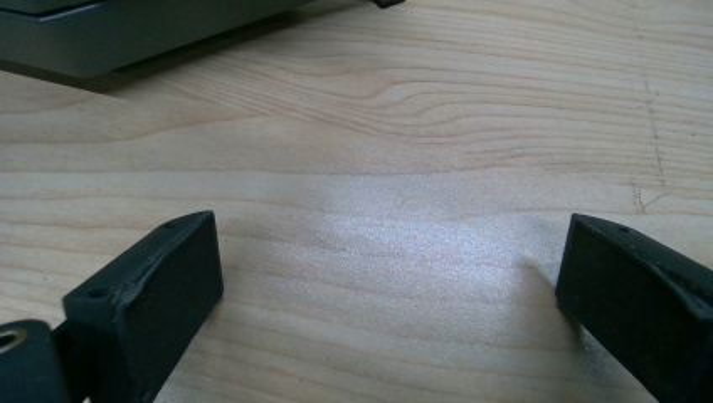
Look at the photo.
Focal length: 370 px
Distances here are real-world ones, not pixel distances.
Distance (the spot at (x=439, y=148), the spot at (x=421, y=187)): 0.4in
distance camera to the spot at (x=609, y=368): 2.1in
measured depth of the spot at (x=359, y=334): 2.2in
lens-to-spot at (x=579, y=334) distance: 2.2in
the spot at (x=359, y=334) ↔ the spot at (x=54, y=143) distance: 2.7in
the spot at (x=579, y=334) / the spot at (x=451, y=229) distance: 1.0in
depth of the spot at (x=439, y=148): 2.8in
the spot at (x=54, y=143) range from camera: 2.8in
